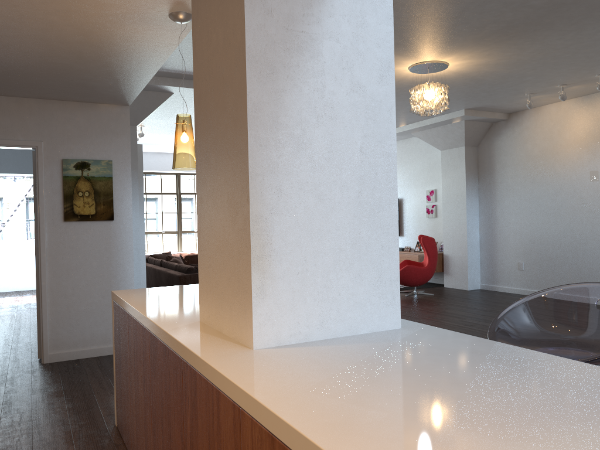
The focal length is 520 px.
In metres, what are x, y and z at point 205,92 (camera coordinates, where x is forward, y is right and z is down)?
(2.06, -0.37, -0.53)

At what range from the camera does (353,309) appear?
1862mm

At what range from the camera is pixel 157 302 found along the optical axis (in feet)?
9.19

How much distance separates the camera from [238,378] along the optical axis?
1.37 meters

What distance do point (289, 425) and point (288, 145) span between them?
968 mm

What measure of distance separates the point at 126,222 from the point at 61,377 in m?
1.59

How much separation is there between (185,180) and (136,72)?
8764 mm

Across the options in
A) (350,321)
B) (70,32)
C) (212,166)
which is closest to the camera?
(350,321)

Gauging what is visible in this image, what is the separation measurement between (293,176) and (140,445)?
1.68 m

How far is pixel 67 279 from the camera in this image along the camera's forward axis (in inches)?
197

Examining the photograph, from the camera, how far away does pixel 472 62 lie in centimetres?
576

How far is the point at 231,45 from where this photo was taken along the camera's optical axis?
180 centimetres

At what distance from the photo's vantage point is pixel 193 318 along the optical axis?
228 cm

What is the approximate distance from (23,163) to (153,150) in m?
4.65

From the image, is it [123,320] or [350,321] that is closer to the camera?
[350,321]

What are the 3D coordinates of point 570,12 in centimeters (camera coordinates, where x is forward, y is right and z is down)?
(439, 228, -180)

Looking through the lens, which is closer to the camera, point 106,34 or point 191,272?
point 106,34

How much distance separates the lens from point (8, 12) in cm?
294

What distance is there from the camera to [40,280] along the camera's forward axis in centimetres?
491

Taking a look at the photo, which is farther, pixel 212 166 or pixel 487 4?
pixel 487 4

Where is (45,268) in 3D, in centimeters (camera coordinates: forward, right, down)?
(491, -241, 41)

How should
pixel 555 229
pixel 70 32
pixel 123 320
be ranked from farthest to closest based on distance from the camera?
pixel 555 229 → pixel 70 32 → pixel 123 320

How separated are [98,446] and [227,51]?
2.41 m
